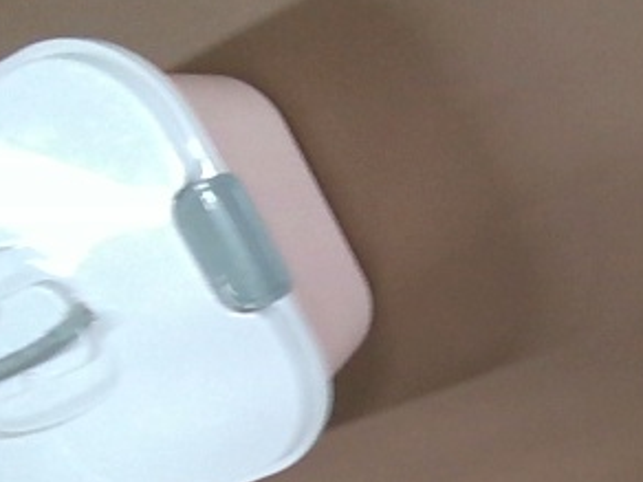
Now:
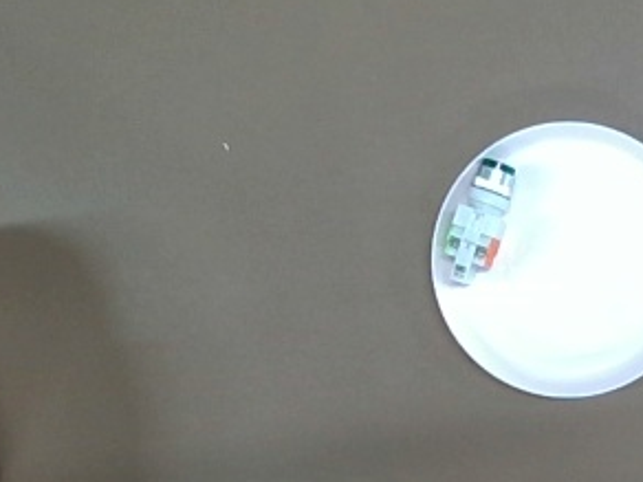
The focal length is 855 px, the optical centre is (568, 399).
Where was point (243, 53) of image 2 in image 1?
out of view
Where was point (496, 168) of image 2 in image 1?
out of view
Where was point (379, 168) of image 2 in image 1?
out of view
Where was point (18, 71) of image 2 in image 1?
out of view
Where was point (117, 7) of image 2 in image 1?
out of view
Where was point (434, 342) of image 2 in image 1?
out of view
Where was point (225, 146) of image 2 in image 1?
out of view
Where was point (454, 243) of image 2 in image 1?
out of view
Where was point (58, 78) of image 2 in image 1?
out of view
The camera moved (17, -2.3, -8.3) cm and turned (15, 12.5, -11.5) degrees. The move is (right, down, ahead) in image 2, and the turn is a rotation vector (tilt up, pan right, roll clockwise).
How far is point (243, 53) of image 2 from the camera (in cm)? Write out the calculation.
Same point in image 1: out of view, so can't triangulate
Depth ≈ 58.1 cm
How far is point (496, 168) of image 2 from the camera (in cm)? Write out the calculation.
Same point in image 1: out of view, so can't triangulate
Depth ≈ 55.7 cm
